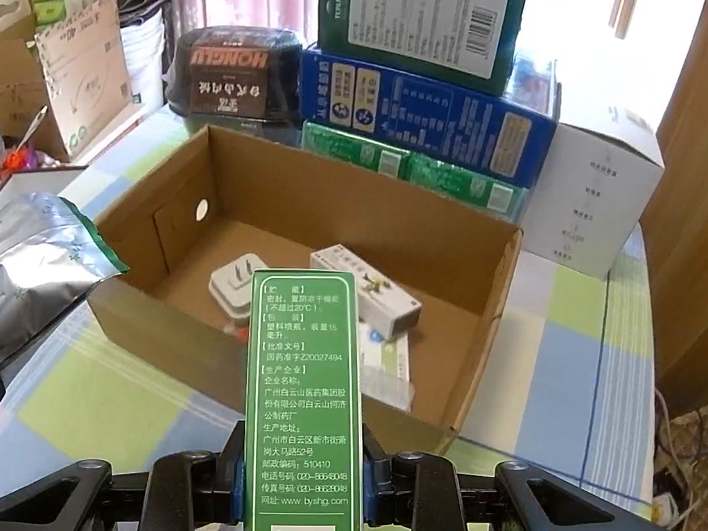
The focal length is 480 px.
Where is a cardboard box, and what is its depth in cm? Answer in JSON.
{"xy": [489, 338], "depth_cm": 29.7}
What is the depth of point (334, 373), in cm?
11.1
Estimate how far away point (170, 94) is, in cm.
54.4
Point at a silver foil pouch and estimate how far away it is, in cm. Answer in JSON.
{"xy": [1, 299], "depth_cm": 16.8}
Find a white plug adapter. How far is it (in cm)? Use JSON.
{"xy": [232, 289], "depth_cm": 44.7}
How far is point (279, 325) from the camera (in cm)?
11.6
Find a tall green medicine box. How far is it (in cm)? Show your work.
Pixel: (303, 389)
Endpoints: (245, 417), (362, 418)
Apparent span = √((362 - 245)² + (418 - 417)²) = 117 px
Real span ≈ 2.6 cm
Depth = focal length × real span / apparent span = 480 × 2.6 / 117 = 10.7 cm
